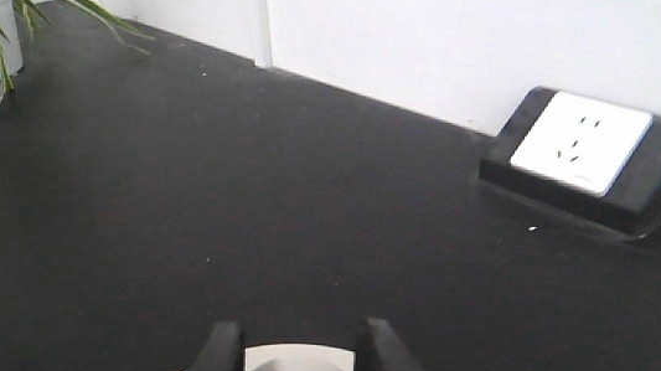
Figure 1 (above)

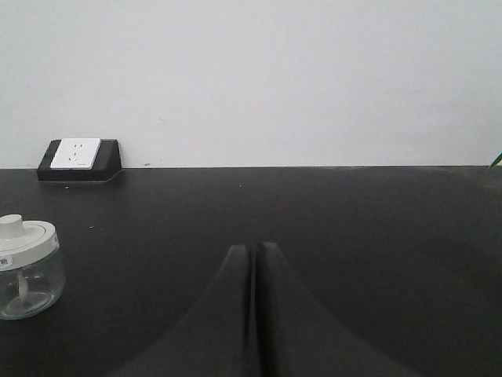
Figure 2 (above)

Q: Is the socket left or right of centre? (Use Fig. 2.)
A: Left.
